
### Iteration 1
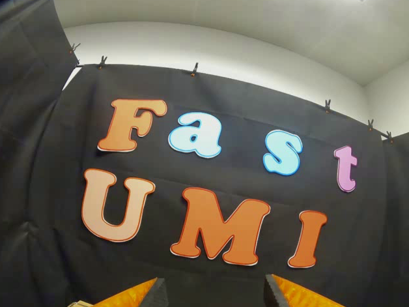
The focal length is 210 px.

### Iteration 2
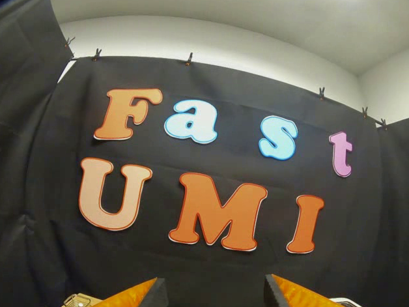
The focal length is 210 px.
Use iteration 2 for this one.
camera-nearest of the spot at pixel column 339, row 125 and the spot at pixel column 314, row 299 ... the spot at pixel column 314, row 299
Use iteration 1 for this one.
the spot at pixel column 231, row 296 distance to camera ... 64 centimeters

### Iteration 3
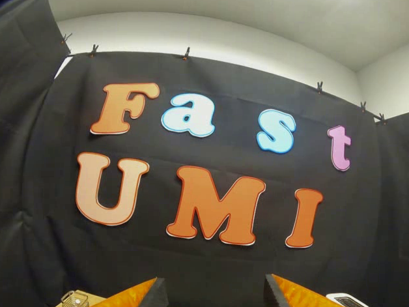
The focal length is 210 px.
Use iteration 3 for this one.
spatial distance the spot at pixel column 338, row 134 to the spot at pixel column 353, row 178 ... 29 centimeters
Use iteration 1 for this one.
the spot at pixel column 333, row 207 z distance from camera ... 82 centimeters

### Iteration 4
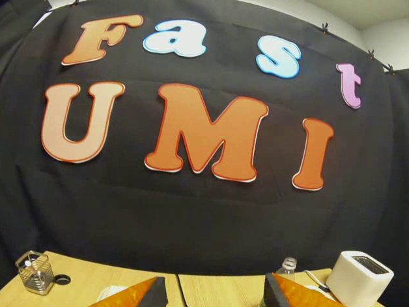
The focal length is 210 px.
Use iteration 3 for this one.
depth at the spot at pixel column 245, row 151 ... 87 centimeters

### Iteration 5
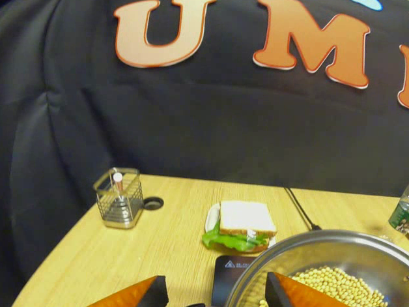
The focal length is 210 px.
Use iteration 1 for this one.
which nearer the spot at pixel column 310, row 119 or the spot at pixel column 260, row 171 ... the spot at pixel column 260, row 171
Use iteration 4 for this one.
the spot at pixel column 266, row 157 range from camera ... 66 centimeters
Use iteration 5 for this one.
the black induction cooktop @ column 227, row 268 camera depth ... 24 centimeters
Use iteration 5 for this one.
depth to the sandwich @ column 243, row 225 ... 34 centimeters
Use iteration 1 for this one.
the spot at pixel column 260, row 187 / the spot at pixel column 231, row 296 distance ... 53 centimeters
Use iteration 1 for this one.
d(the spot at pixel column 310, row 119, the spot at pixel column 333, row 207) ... 57 centimeters
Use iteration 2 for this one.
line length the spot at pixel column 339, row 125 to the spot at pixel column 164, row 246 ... 119 centimeters
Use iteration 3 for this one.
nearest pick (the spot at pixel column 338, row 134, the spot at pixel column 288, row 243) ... the spot at pixel column 288, row 243
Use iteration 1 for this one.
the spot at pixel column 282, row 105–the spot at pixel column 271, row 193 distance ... 59 centimeters
